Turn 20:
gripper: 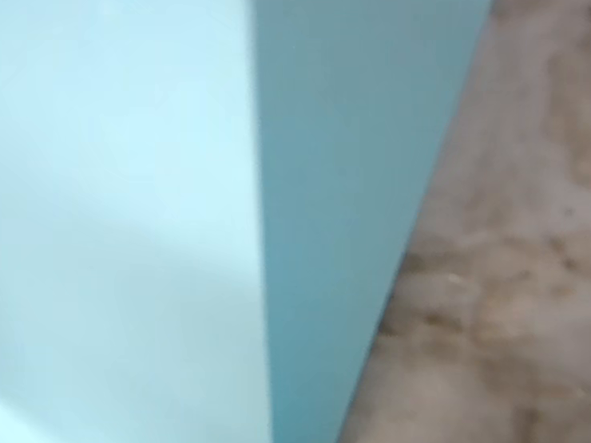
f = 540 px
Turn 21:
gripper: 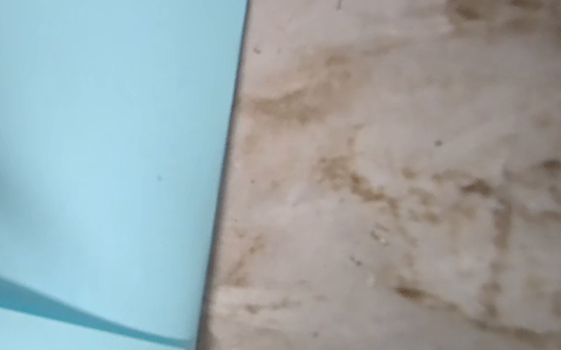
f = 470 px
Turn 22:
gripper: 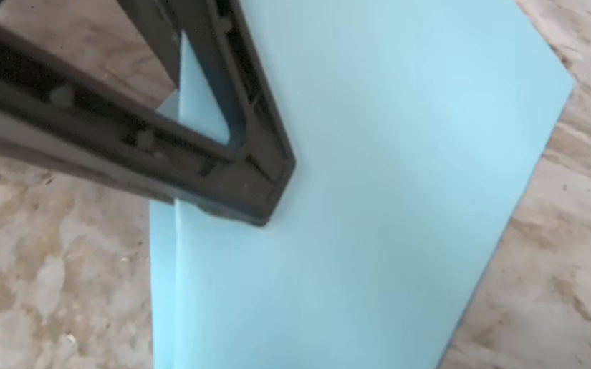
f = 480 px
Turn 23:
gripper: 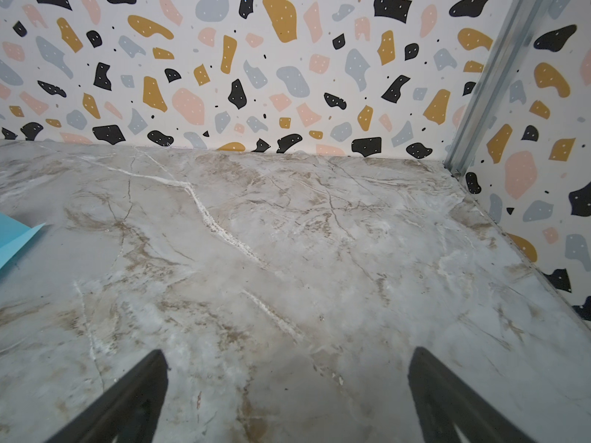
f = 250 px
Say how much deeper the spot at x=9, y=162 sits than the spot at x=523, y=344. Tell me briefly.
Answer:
Roughly 174 millimetres farther from the camera.
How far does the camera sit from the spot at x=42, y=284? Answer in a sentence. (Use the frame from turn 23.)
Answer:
The spot at x=42, y=284 sits about 225 millimetres away.
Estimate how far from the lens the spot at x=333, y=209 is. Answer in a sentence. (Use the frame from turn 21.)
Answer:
The spot at x=333, y=209 sits about 96 millimetres away.
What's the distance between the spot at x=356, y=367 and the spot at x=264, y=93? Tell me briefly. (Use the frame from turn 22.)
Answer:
Estimated: 62 millimetres.
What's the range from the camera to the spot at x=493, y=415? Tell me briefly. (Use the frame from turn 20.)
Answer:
Looks like 70 millimetres.
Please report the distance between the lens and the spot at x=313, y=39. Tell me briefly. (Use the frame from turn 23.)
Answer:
Estimated at 384 millimetres.
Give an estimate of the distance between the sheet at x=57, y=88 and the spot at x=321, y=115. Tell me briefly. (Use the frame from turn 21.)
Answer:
About 63 millimetres, straight-line.
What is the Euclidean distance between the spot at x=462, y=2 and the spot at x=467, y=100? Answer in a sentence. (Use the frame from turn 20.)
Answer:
My estimate is 10 millimetres.
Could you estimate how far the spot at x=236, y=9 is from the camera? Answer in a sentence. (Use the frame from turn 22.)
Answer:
It's about 87 millimetres away.
